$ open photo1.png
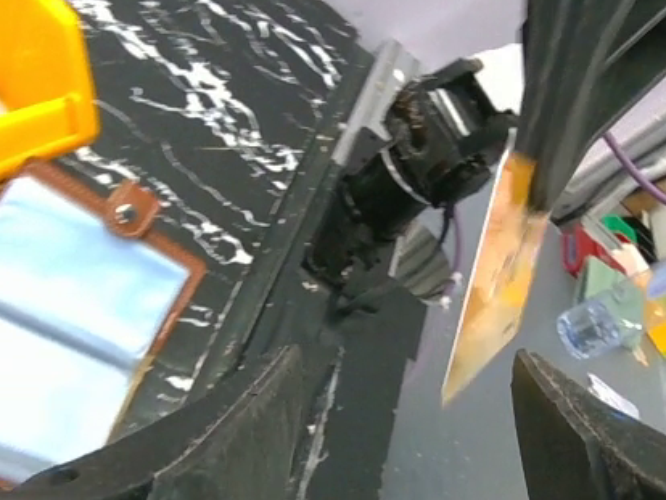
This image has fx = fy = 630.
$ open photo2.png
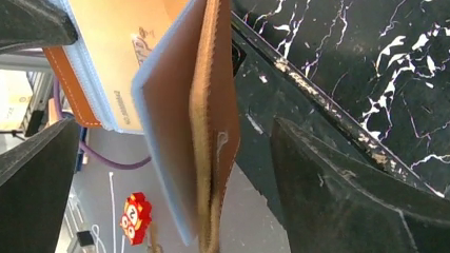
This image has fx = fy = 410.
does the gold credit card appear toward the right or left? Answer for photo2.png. Left.
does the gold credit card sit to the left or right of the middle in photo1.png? Right.
